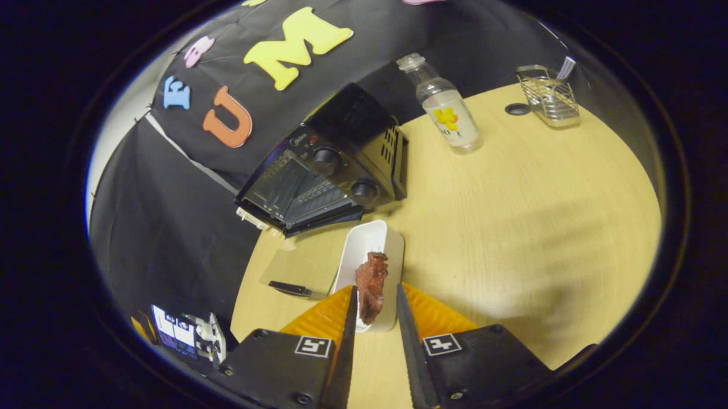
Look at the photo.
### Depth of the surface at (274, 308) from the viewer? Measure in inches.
About 14.4 inches from the camera.

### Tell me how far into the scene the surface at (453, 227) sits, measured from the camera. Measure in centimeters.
Depth: 21.2 centimeters.

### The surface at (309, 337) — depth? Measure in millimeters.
Maybe 65 millimeters.

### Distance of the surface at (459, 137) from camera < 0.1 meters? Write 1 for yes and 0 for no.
0

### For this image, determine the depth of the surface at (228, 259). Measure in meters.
I'd estimate 1.014 meters.

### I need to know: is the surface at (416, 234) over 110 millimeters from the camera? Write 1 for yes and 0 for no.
1

